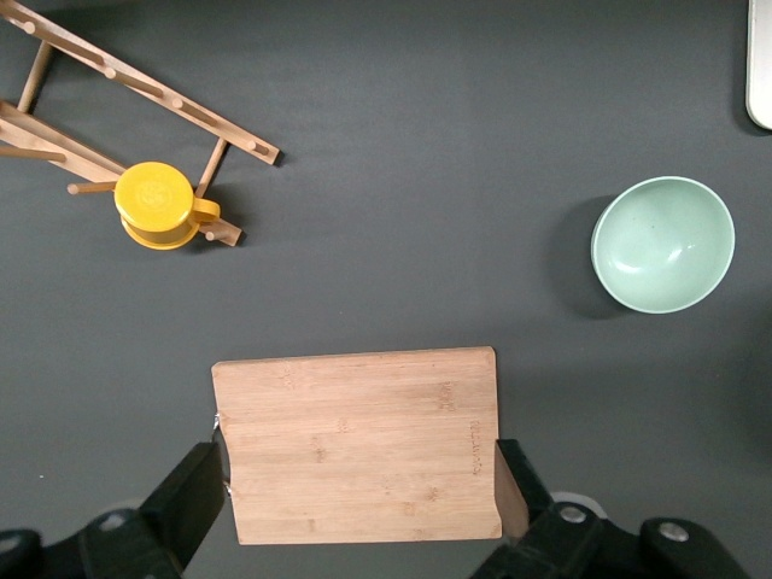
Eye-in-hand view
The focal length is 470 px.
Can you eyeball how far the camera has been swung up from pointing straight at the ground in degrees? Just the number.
10

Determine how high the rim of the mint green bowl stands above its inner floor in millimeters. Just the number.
44

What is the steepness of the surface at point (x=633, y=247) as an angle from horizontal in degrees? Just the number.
3

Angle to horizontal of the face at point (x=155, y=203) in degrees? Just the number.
30

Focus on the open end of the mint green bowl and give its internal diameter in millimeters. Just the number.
124

